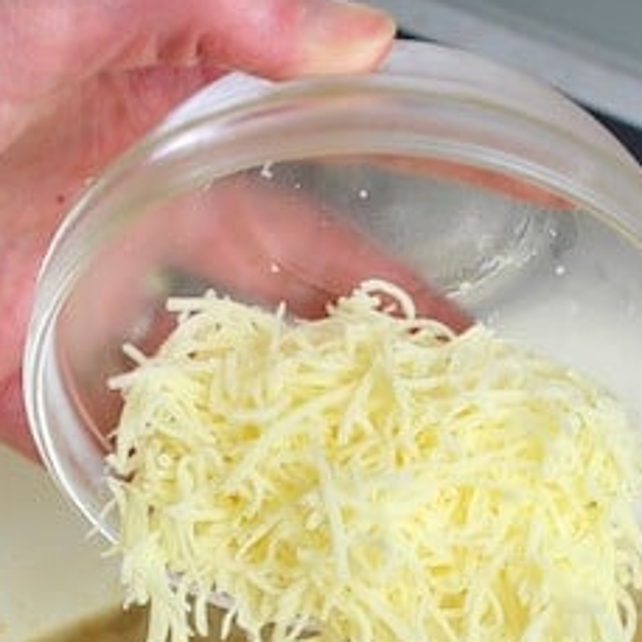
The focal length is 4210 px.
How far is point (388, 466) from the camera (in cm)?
71.1
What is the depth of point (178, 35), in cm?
68.8
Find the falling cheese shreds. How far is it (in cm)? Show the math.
Pixel: (379, 506)
Opposite edges: (121, 421), (637, 590)
Apparent span = sqrt((637 - 121)^2 + (590 - 421)^2) = 543 px
Physical span: about 9.3 cm
Depth = focal length * physical span / apparent span = 4210 * 9.3 / 543 = 72.1 cm
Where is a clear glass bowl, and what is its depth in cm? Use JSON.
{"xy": [393, 217], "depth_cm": 73.8}
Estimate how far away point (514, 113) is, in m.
0.683
